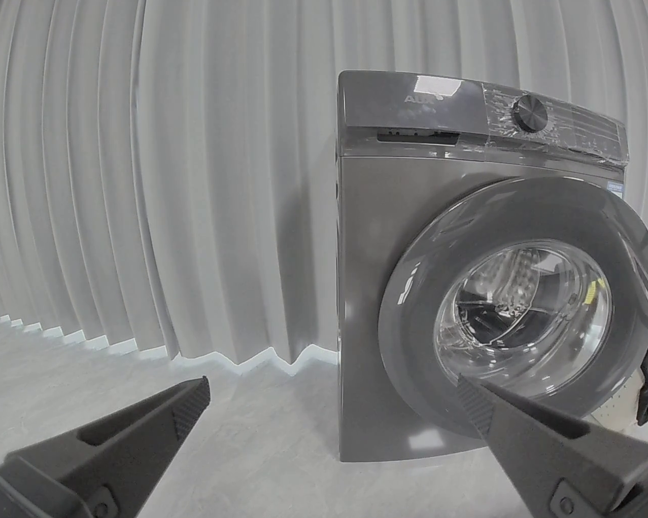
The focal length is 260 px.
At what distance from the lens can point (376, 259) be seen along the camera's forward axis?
1.329 feet

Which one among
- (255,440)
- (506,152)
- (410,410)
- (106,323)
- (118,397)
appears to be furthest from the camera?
(106,323)

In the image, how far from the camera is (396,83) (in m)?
0.321

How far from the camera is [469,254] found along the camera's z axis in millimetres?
376

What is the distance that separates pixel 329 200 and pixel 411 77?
53.1cm

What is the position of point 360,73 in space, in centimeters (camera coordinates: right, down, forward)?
(5.1, -26.2, 32.1)

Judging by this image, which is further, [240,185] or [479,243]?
[240,185]

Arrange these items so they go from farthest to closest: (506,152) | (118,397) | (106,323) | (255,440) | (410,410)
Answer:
1. (106,323)
2. (118,397)
3. (255,440)
4. (410,410)
5. (506,152)

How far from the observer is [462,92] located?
12.50 inches

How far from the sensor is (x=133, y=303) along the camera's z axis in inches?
36.23

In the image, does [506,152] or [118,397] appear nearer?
[506,152]

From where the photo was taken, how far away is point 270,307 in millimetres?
917

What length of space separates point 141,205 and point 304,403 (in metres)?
0.857

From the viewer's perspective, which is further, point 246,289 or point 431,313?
point 246,289

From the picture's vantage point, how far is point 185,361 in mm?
989

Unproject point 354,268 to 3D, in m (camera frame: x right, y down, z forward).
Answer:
(0.048, 0.016, 0.412)

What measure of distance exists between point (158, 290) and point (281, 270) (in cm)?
47.7

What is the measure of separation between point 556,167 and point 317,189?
64.5cm

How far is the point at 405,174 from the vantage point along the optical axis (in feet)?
1.179

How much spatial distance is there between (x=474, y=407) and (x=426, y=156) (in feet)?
1.134

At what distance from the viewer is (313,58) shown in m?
0.702

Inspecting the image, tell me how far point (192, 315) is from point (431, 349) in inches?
33.52

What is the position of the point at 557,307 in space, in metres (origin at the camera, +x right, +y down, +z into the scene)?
(0.477, 0.104, 0.426)
